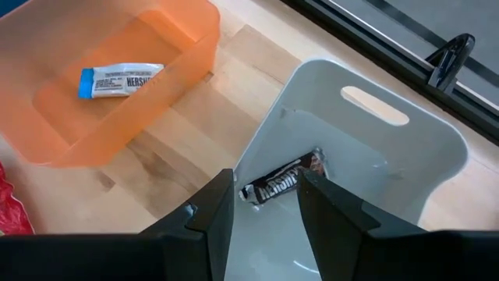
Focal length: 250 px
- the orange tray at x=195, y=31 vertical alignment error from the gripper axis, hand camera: 6.8 centimetres up
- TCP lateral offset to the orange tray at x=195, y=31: 6.8 centimetres left
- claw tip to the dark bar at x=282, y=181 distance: 12.0 centimetres
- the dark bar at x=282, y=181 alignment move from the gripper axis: 1.9 centimetres right, 5.9 centimetres down
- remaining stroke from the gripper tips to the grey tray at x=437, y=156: 8.0 centimetres
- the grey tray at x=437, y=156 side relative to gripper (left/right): Right
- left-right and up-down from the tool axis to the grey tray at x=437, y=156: 13.3 centimetres right, 2.5 centimetres down
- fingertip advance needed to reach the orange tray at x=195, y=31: 19.8 centimetres
